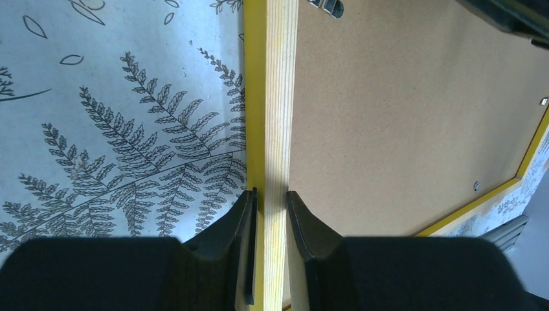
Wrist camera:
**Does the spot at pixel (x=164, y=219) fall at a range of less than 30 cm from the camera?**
yes

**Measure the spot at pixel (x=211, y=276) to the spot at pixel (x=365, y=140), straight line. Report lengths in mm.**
159

